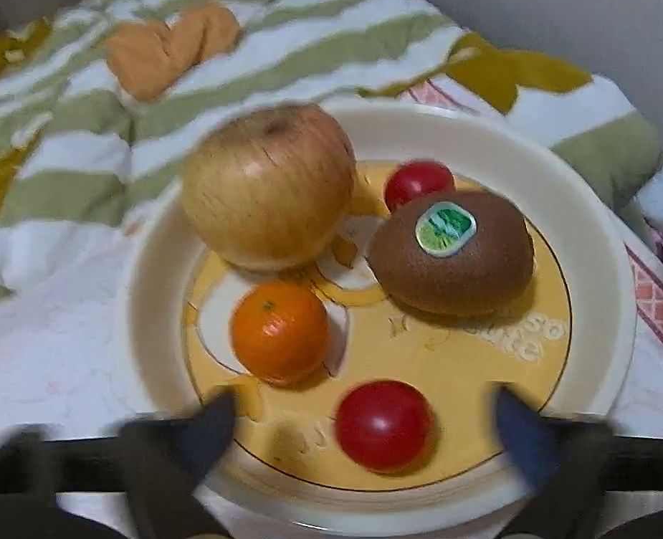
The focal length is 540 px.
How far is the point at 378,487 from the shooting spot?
0.17m

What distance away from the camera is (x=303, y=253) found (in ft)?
0.70

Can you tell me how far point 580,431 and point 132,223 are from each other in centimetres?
52.3

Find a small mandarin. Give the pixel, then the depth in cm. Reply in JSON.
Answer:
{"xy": [278, 331], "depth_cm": 18.5}

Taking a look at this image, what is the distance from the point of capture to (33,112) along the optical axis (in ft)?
2.26

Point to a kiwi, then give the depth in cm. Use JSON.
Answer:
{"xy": [452, 255], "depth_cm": 18.5}

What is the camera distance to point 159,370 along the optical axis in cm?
19.1

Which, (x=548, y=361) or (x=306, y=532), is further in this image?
(x=548, y=361)

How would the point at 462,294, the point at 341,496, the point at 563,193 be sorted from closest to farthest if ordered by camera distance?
the point at 341,496, the point at 462,294, the point at 563,193

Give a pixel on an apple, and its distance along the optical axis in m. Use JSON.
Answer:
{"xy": [267, 190], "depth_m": 0.192}

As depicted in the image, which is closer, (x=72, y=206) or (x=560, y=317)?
(x=560, y=317)

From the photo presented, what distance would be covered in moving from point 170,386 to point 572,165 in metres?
0.38

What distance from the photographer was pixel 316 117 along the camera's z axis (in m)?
0.20

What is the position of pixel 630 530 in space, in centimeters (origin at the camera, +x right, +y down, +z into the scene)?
(4.0, 3.6, 5.8)

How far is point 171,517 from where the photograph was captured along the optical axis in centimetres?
7.0

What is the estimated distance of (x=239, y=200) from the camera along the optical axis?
0.635 feet

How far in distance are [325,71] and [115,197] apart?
1.014ft

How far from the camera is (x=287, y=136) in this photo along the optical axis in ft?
0.64

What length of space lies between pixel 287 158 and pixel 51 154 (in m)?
0.49

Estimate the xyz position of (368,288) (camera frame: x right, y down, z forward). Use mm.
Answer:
(16, 8, 227)
